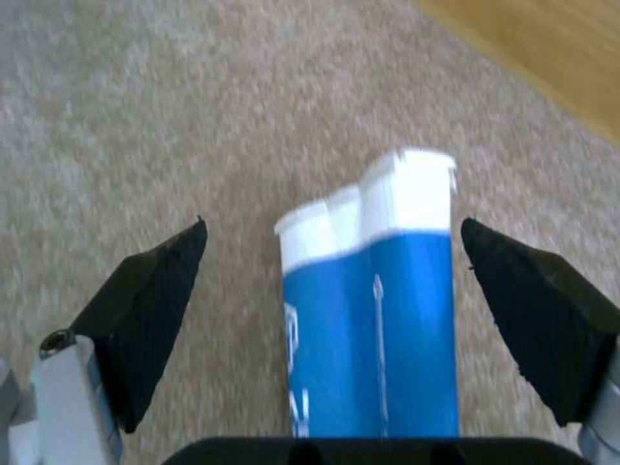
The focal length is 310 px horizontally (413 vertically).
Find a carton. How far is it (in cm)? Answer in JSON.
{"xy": [374, 309], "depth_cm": 11.5}
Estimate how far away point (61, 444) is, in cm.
5.3
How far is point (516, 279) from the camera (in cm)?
9.4
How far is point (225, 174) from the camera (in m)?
0.19
